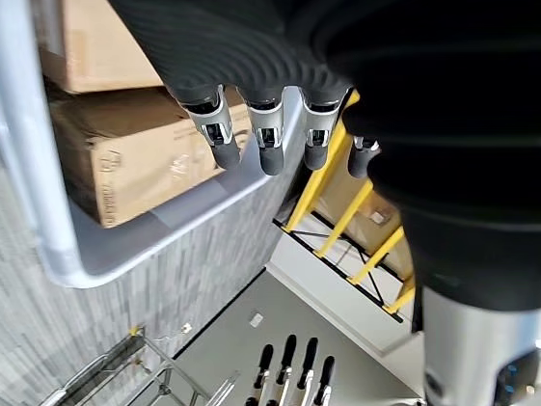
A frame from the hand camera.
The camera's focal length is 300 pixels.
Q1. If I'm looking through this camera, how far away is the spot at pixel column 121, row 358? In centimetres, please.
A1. ~172.5 centimetres

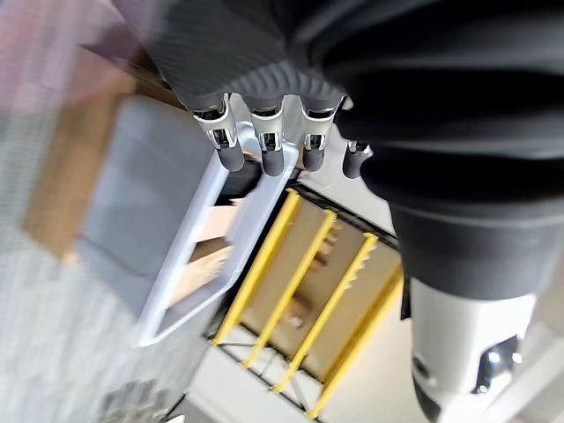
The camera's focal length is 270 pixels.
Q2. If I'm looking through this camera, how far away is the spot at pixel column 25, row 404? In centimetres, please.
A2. ~98.4 centimetres

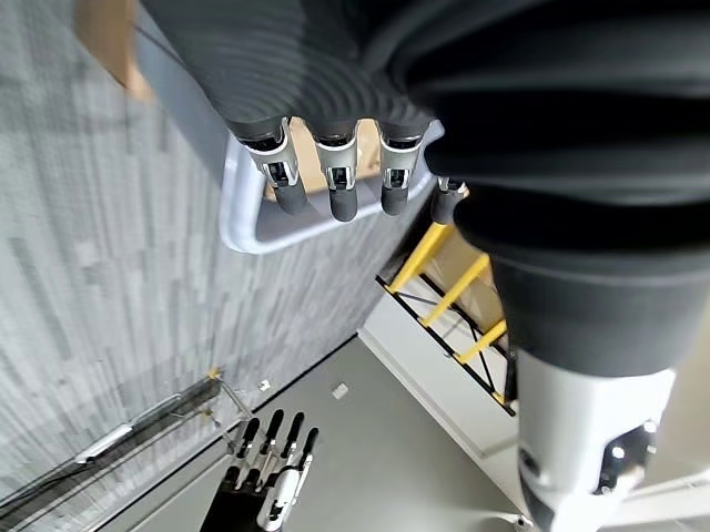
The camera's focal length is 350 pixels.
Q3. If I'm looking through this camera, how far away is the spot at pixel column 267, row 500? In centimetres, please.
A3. ~30.9 centimetres

